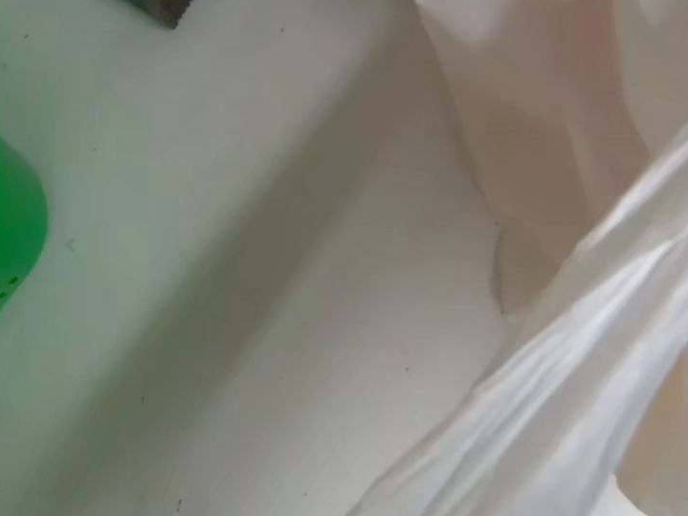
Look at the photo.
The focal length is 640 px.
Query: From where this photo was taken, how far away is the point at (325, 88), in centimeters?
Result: 28.5 cm
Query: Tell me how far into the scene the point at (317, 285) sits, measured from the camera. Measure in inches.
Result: 10.7 in
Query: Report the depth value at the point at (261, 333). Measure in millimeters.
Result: 273 mm
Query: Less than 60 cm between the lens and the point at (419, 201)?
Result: Yep
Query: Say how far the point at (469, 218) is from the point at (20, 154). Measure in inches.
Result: 7.9 in
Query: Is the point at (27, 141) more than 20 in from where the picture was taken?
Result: Nope
